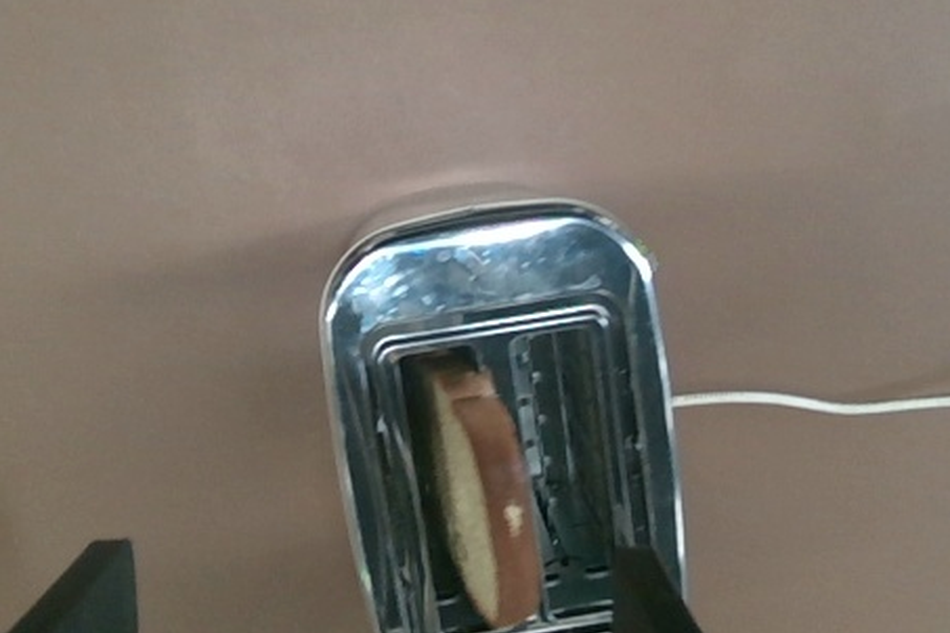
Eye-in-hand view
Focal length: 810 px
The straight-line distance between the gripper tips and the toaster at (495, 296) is 20 cm.
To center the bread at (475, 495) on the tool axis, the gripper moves 3 cm right and 5 cm down.
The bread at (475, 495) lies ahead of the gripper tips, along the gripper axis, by 16 cm.
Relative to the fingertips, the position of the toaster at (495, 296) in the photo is higher.
